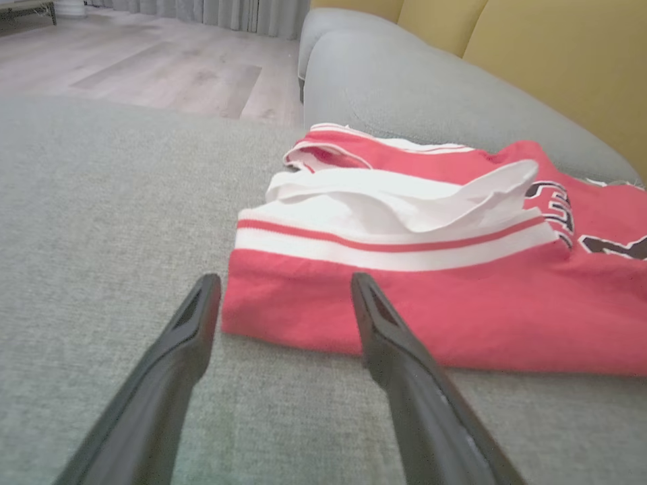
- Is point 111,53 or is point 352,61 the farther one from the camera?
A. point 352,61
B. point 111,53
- B. point 111,53
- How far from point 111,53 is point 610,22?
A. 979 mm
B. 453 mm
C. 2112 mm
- C. 2112 mm
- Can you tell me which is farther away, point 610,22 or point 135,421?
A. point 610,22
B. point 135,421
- A. point 610,22
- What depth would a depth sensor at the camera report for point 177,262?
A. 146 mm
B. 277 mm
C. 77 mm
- A. 146 mm
